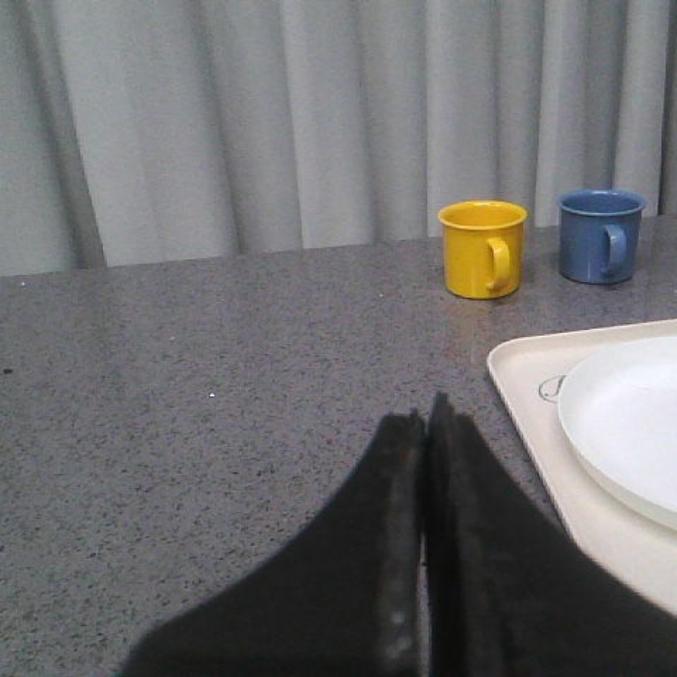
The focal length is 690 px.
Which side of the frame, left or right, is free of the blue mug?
Left.
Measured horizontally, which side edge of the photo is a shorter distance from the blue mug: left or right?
Right.
